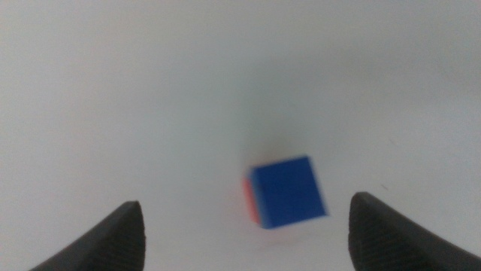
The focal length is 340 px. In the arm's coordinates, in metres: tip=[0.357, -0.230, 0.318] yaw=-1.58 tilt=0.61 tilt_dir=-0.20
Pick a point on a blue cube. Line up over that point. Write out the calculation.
Blue cube: pixel (286, 195)
Where the gripper would land: (216, 220)
Gap right in the image ≈ 0.048 m
Gap up in the image ≈ 0.018 m
Image right, in the arm's axes = (cos(yaw), sin(yaw)) = (cos(-1.58), sin(-1.58)) = (-0.009, -1.000)
Image up, in the arm's axes = (-sin(yaw), cos(yaw)) = (1.000, -0.009)
Move = gap right × image right + gap up × image up = 0.048 × (-0.009, -1.000) + 0.018 × (1.000, -0.009) = (0.018, -0.048) m
New position = tip + move = (0.357, -0.230) + (0.018, -0.048) = (0.375, -0.278) m
Length of the move = √(0.018² + (-0.048)²) = 0.051 m
Lined up before the move (within 0.02 m)? 0.051 ≥ 0.02, so no
